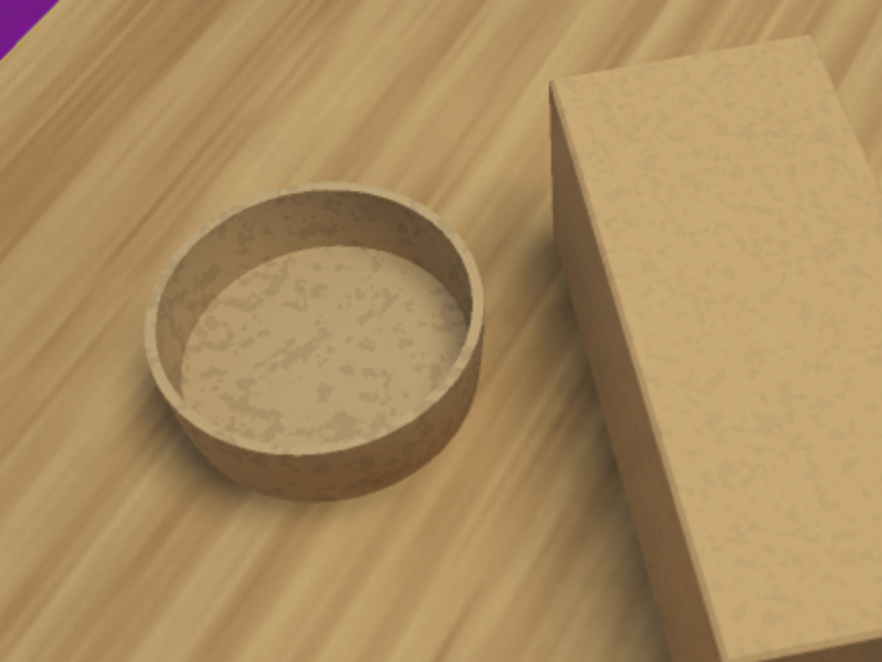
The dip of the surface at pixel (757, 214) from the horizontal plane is 0°.
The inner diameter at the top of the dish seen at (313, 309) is 6cm.
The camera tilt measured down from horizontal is 53°.
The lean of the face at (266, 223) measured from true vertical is 4°.
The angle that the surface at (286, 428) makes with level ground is 0°.
